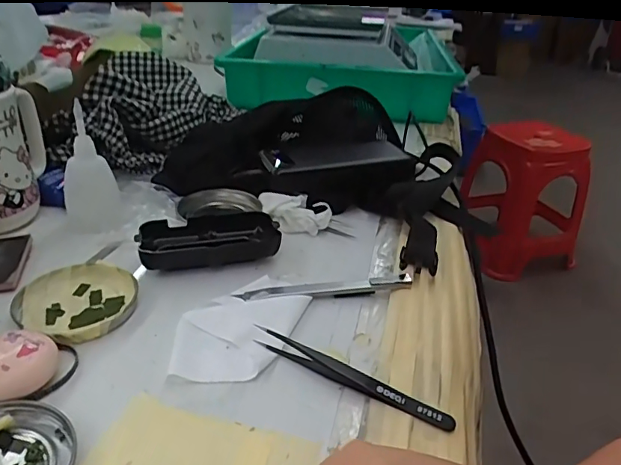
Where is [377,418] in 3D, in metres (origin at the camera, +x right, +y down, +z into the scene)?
(0.038, 0.106, 0.288)

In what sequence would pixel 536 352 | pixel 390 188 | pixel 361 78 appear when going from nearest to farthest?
pixel 390 188, pixel 361 78, pixel 536 352

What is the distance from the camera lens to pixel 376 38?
786mm

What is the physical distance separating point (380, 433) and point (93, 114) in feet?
1.404

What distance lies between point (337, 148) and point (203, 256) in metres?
0.209

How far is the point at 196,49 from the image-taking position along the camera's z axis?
3.549 feet

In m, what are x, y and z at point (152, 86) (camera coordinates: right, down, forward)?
(-0.207, -0.192, 0.664)

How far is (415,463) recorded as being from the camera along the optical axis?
0.158 meters

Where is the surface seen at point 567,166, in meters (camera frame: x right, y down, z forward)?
(0.861, -0.222, 1.697)

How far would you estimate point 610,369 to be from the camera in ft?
4.498

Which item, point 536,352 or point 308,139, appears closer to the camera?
point 308,139

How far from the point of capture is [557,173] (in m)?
1.684

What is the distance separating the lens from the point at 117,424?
0.896 ft

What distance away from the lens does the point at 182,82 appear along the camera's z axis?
2.119ft

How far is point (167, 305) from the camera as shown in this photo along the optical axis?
1.175ft

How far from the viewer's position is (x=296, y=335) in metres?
0.343

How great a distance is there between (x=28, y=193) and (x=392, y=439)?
35.8cm

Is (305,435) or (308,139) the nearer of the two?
(305,435)

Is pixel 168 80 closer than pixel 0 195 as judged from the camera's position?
No

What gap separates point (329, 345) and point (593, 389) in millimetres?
1300

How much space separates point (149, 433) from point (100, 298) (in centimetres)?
13.2

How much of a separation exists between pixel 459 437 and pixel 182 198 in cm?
33.5

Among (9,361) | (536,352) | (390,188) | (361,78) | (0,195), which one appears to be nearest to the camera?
(9,361)
